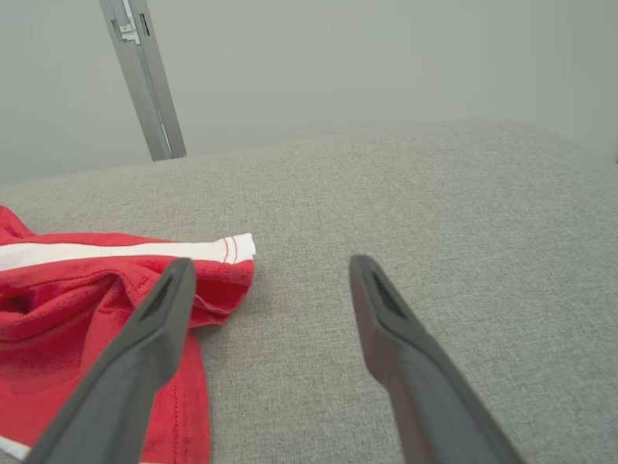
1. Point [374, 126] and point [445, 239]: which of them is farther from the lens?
Point [374, 126].
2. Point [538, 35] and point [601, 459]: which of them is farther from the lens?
Point [538, 35].
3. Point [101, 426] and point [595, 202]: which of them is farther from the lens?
Point [595, 202].
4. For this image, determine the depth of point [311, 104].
About 76.3 cm.
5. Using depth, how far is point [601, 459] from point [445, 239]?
About 14.7 cm.
